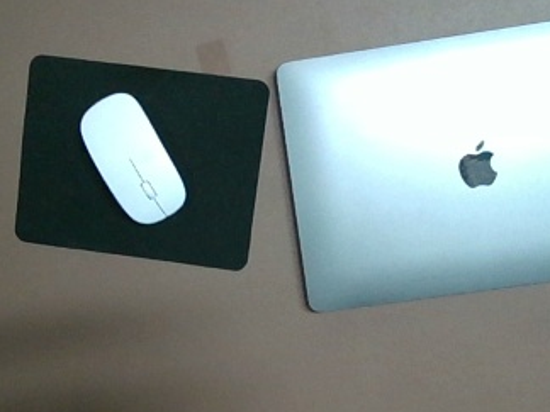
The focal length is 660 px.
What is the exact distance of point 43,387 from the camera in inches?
22.52

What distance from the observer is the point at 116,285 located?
0.567m

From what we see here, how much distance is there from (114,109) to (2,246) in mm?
159

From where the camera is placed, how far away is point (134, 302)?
0.568 meters

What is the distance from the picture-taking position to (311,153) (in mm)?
553

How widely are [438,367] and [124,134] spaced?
1.090 feet

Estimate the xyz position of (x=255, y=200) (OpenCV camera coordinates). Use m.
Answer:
(-0.018, -0.004, 0.562)

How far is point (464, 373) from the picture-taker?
56.9 centimetres

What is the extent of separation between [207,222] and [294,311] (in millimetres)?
107

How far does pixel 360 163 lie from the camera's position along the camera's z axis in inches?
21.79

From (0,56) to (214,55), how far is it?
184 millimetres

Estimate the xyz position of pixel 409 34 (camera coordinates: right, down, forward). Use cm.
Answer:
(10.9, -13.9, 55.5)

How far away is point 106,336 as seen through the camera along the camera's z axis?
1.868 ft

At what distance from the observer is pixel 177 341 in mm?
569

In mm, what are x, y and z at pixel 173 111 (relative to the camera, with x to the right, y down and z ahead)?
(-86, -80, 559)

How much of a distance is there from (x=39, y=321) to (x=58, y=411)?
8.4cm

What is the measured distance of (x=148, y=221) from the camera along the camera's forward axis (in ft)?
1.801

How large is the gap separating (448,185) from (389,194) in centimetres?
4.9
